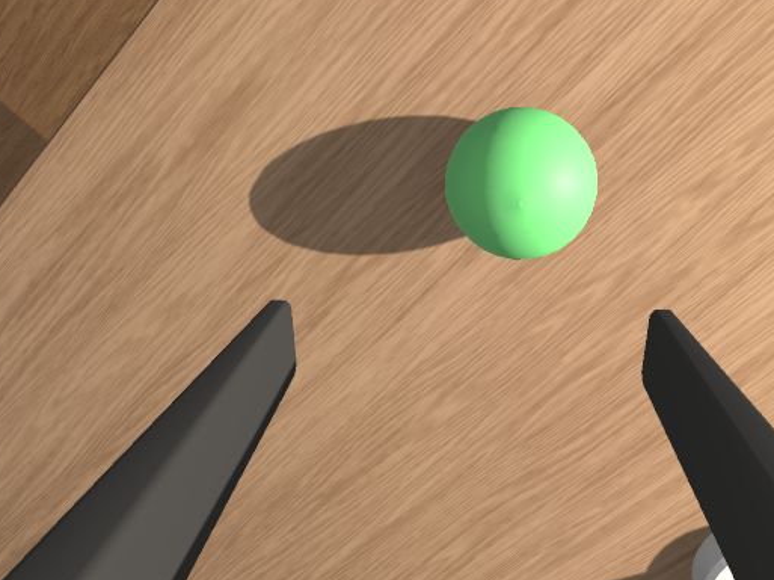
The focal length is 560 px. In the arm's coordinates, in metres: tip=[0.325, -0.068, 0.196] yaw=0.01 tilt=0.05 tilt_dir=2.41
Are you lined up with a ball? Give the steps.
Ball: at (521, 183)
Spot straight below the gripper: (484, 188)
Offset right in the picture ≈ 0.014 m
Offset up in the picture ≈ 0.003 m
Picture right, in the arm's axes = (cos(yaw), sin(yaw)) = (cos(0.01), sin(0.01)) = (1.000, 0.010)
Picture up, in the arm's axes = (-sin(yaw), cos(yaw)) = (-0.010, 1.000)
Move = offset right · picture right + offset up · picture up = 0.014 · (1.000, 0.010) + 0.003 · (-0.010, 1.000) = (0.014, 0.003) m
New position = tip + move = (0.325, -0.068) + (0.014, 0.003) = (0.339, -0.065) m
Distance to move = √(0.014² + 0.003²) = 0.014 m
Lined up (within 0.02 m)? 0.014 < 0.02, so yes
